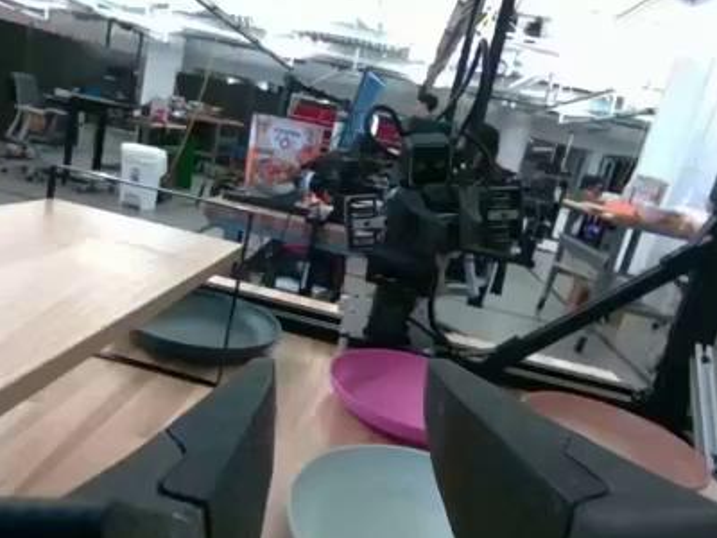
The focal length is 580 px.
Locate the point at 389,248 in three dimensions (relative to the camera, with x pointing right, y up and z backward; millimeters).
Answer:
(37, 25, -734)

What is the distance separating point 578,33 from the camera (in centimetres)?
482.3

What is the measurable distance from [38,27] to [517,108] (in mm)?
4027

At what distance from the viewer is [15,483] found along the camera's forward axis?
361mm

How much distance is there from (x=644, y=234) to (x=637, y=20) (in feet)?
5.88

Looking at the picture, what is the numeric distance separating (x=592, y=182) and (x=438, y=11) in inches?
73.38

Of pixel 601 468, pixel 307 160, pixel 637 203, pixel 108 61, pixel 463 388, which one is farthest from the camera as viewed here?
pixel 108 61

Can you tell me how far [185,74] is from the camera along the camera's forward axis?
499.7cm

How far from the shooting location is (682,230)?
4022 millimetres

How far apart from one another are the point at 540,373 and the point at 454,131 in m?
0.36

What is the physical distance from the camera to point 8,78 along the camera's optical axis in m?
4.65

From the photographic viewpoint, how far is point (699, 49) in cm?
464.8

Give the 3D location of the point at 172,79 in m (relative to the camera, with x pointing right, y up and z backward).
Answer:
(-1.634, 1.661, -5.010)

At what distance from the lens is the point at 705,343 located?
75.6cm

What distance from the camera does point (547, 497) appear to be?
0.214ft

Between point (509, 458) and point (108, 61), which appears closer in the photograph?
point (509, 458)

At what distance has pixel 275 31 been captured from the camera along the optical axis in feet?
16.13

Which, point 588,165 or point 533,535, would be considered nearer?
point 533,535

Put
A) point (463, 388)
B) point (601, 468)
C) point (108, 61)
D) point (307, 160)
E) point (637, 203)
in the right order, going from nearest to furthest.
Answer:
point (601, 468) → point (463, 388) → point (307, 160) → point (637, 203) → point (108, 61)

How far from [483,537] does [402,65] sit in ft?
16.93

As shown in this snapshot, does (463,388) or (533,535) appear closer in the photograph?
(533,535)

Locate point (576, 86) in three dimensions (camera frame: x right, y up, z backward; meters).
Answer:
(1.738, 1.459, -4.868)

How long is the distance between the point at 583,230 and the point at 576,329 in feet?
13.55
